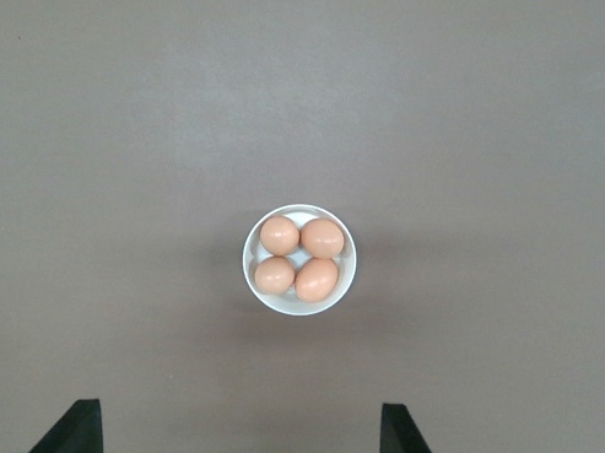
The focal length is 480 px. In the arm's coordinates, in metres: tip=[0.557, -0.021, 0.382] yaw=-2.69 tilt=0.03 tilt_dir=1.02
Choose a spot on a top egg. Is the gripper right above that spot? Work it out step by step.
Top egg: at (280, 235)
Spot straight below the gripper: (271, 254)
Error right in the image ≈ 0.010 m
Error up in the image ≈ 0.022 m
Image right, in the arm's axes = (cos(yaw), sin(yaw)) = (cos(-2.69), sin(-2.69)) = (-0.900, -0.436)
Image up, in the arm's axes = (-sin(yaw), cos(yaw)) = (0.436, -0.900)
Move = error right × image right + error up × image up = 0.010 × (-0.900, -0.436) + 0.022 × (0.436, -0.900) = (0.001, -0.024) m
Goal = tip + move = (0.557, -0.021) + (0.001, -0.024) = (0.558, -0.045) m
Length of the move = √(0.001² + (-0.024)²) = 0.024 m
Lined up (within 0.02 m)? 0.024 ≥ 0.02, so no
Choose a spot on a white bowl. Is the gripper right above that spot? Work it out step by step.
White bowl: at (300, 212)
Spot straight below the gripper: (271, 254)
Error right in the image ≈ 0.031 m
Error up in the image ≈ 0.042 m
Image right, in the arm's axes = (cos(yaw), sin(yaw)) = (cos(-2.69), sin(-2.69)) = (-0.900, -0.436)
Image up, in the arm's axes = (-sin(yaw), cos(yaw)) = (0.436, -0.900)
Move = error right × image right + error up × image up = 0.031 × (-0.900, -0.436) + 0.042 × (0.436, -0.900) = (-0.010, -0.051) m
Goal = tip + move = (0.557, -0.021) + (-0.010, -0.051) = (0.547, -0.072) m
Length of the move = √((-0.010)² + (-0.051)²) = 0.052 m
Lined up (within 0.02 m)? 0.052 ≥ 0.02, so no
